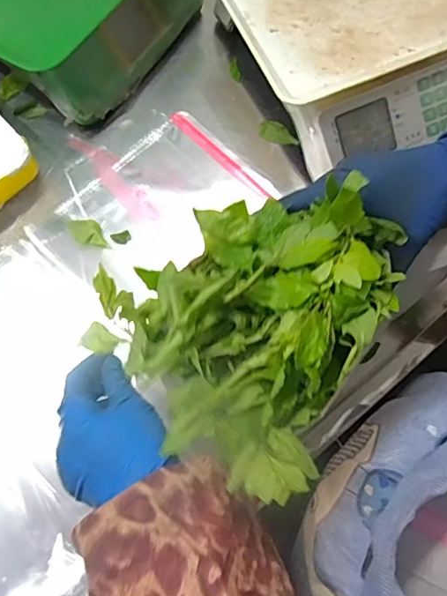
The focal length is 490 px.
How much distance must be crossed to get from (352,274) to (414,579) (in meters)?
0.155

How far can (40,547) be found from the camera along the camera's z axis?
42.9 centimetres

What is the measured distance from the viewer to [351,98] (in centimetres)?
48.7

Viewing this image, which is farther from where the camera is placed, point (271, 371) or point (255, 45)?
point (255, 45)

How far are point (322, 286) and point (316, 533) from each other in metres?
0.192

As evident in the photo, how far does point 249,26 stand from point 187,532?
17.90 inches

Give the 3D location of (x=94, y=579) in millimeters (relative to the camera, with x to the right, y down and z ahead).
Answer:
(-71, 153, 274)

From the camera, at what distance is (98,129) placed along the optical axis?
54.5 centimetres

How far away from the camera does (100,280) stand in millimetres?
369

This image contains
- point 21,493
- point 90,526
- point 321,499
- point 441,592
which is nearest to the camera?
point 441,592

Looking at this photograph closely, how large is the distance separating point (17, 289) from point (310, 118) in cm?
34.2

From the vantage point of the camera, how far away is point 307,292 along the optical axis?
0.298 metres

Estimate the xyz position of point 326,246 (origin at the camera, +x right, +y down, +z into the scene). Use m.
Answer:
(0.062, -0.032, 0.306)

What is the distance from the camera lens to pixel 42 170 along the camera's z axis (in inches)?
21.01

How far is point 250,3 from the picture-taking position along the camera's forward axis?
0.498 meters

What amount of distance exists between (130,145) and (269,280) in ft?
1.023

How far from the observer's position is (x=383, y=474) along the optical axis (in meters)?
0.362

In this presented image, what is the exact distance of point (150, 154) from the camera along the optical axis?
542mm

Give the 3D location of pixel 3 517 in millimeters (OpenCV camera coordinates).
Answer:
(-193, 192, 432)

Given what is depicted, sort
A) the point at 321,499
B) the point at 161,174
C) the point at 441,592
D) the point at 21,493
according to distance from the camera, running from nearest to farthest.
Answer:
the point at 441,592 → the point at 321,499 → the point at 21,493 → the point at 161,174

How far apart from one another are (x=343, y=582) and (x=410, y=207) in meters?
0.254

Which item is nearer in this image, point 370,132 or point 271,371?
point 271,371

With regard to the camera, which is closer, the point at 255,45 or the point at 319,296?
the point at 319,296
